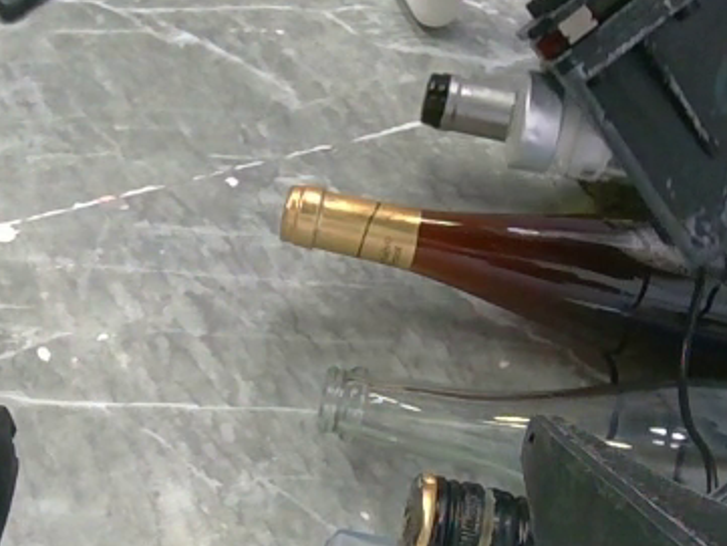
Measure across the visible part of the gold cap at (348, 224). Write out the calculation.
Real size ~ 6.2 cm
Edges: (285, 210), (417, 241)
Size in pixels = sqrt((417 - 285)**2 + (241 - 210)**2) = 136 px
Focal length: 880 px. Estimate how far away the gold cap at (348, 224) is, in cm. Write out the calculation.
Distance = focal length * real size / size in pixels = 880 * 6.2 / 136 = 40.1 cm
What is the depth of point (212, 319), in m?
0.440
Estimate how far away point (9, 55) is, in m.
0.531
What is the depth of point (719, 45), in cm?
25.8
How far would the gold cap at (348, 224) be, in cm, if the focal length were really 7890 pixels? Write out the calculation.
Distance = focal length * real size / size in pixels = 7890 * 6.2 / 136 = 359.7 cm
